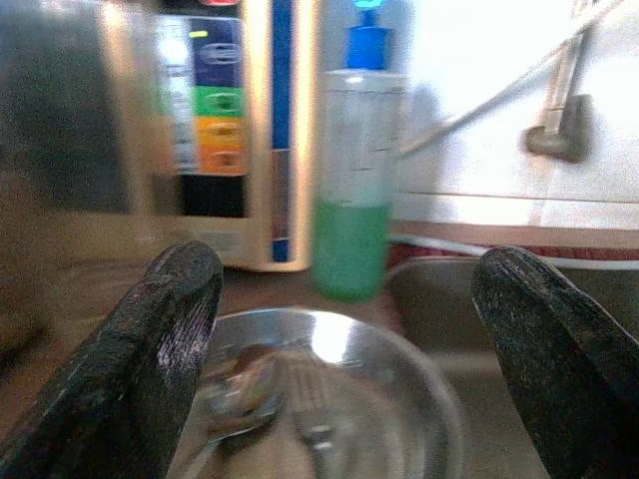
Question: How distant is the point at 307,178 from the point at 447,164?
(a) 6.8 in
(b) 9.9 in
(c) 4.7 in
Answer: (b)

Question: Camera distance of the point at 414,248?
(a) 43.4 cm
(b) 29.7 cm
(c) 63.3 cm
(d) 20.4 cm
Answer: (a)

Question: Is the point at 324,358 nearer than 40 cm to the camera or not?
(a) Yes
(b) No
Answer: (a)

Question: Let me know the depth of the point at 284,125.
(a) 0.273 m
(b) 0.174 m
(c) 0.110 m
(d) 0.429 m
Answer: (a)

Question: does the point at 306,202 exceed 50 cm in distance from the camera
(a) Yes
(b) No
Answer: (b)

